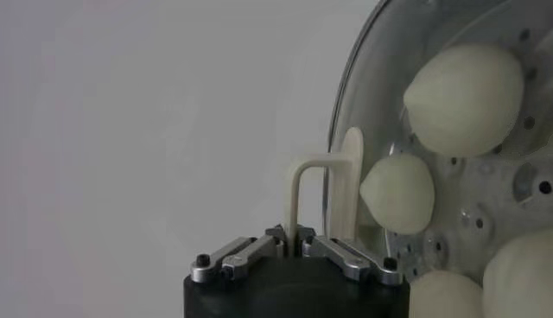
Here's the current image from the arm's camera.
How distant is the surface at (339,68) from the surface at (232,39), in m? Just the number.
0.173

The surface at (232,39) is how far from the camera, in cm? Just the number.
42.7

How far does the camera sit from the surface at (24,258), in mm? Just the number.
476

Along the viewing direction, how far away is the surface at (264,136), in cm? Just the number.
46.8

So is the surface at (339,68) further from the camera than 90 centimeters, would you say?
No

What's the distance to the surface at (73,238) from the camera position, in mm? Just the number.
475

